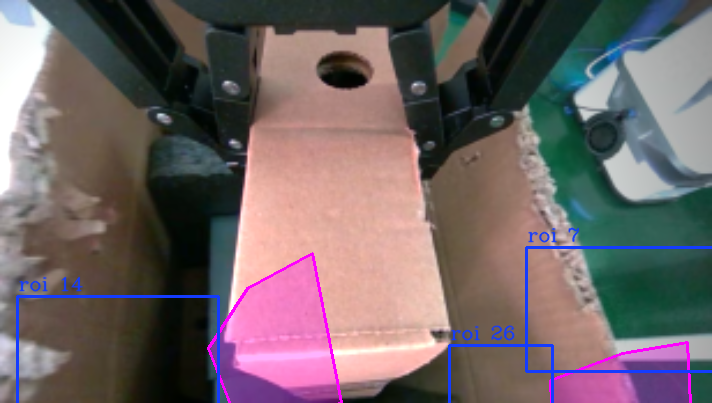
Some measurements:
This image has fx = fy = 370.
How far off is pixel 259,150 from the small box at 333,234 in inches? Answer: About 1.5 inches
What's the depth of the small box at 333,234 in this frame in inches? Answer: About 4.0 inches
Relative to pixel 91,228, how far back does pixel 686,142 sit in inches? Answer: About 43.8 inches
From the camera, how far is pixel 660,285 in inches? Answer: About 53.0 inches
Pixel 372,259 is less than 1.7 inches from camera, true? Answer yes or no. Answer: No
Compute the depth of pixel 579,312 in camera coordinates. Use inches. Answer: About 8.9 inches
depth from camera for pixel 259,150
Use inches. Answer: About 4.5 inches
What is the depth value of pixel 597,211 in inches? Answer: About 57.2 inches
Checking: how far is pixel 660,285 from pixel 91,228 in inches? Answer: About 68.6 inches
